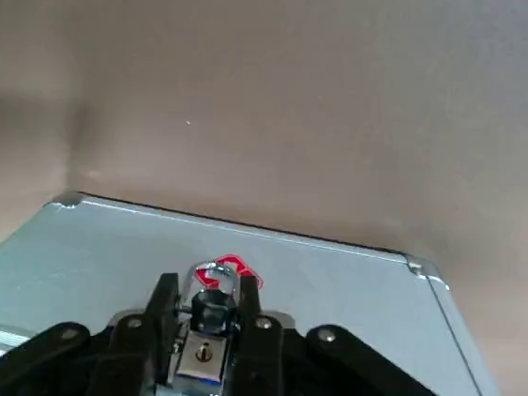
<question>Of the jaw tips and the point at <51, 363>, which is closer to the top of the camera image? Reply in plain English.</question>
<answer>The jaw tips are nearer the top of the camera image than the point at <51, 363>.</answer>
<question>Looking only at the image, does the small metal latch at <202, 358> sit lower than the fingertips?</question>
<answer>Yes.</answer>
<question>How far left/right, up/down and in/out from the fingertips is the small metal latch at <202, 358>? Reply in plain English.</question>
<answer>It's 1 mm left, 8 mm down and 34 mm back.</answer>
